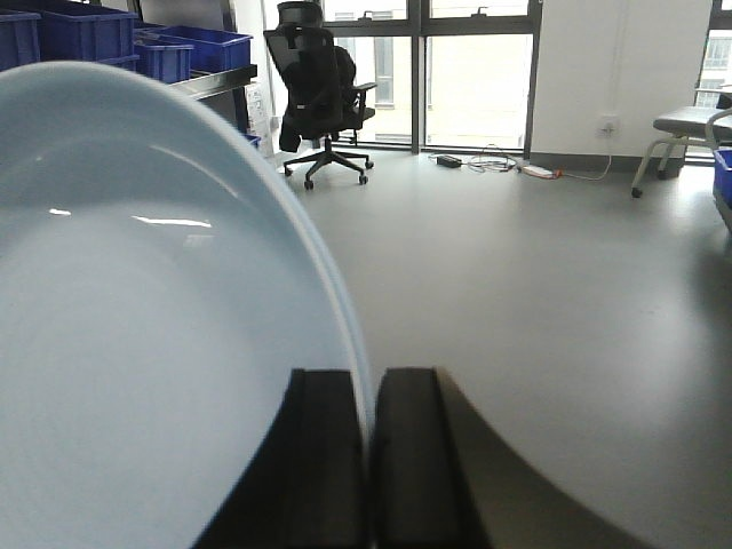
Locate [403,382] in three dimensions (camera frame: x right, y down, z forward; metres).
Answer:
(0.007, 0.023, 0.103)

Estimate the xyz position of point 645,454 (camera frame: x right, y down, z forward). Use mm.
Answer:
(694, 494, 1412)

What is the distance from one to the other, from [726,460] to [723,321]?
28.12 inches

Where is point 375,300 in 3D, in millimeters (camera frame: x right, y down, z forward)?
(42, 176, 2209)

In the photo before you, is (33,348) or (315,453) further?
(33,348)

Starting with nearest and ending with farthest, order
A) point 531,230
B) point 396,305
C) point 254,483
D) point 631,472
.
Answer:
point 254,483, point 631,472, point 396,305, point 531,230

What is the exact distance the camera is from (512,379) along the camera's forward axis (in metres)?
1.711

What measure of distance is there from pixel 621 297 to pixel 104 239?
2239 mm

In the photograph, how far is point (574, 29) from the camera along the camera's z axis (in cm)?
345.6

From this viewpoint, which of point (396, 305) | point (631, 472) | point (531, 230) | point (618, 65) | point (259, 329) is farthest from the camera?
point (618, 65)

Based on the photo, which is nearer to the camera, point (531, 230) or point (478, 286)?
point (478, 286)

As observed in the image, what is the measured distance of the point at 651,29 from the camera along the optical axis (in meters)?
3.279

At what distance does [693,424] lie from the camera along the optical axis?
4.907 feet

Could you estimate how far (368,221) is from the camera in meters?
3.020

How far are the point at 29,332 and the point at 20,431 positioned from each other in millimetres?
27

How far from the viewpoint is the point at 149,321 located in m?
0.152

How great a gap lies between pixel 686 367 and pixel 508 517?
193.4cm

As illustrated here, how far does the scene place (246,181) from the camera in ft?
0.441

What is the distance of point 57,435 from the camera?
153 mm

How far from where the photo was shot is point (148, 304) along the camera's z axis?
0.501ft

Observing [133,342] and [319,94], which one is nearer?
[133,342]

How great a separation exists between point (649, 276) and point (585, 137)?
5.291 feet

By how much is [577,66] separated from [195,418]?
3.827 metres
